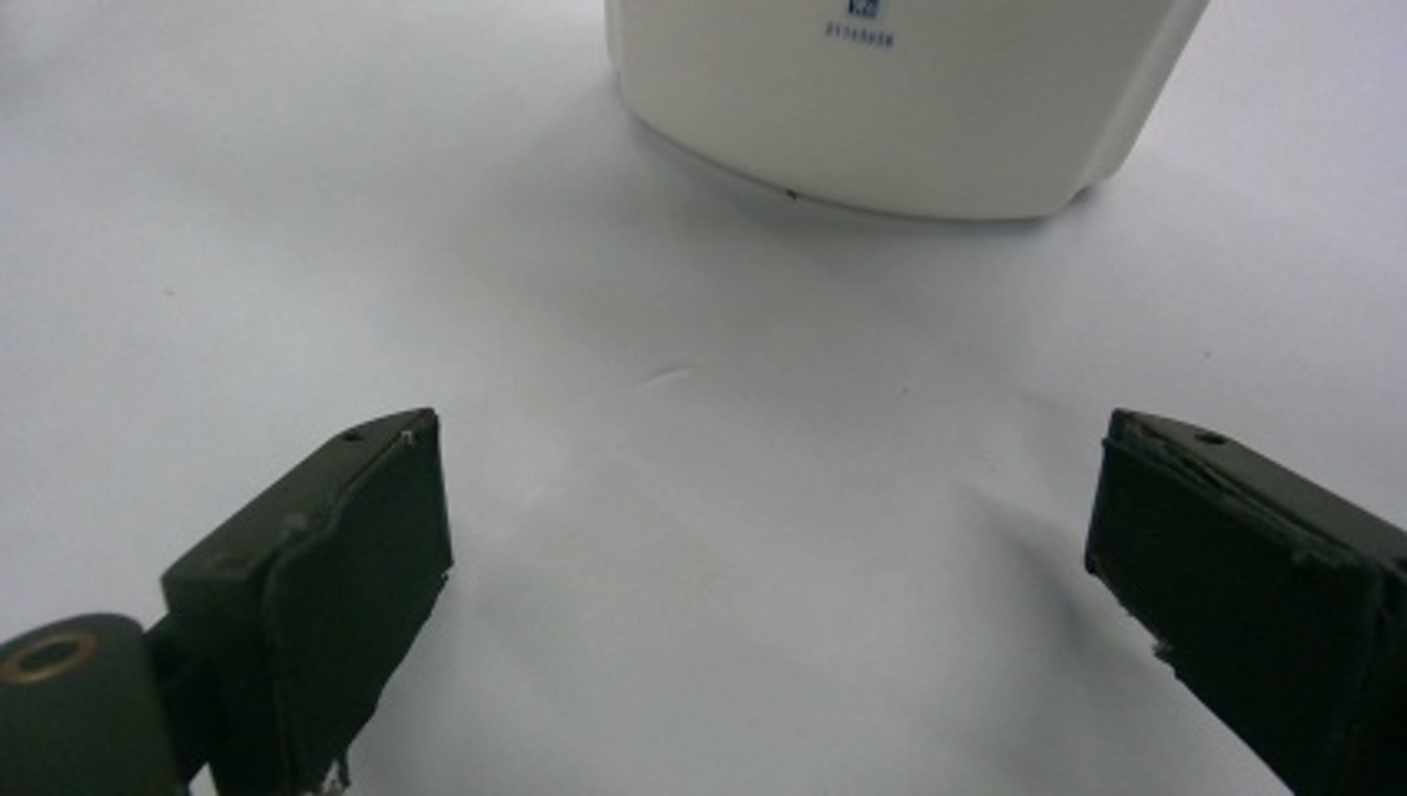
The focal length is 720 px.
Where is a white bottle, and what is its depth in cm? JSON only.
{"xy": [950, 107], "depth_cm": 11.4}
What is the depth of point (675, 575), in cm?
10.5
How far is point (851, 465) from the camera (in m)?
0.113
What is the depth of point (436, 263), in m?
0.133
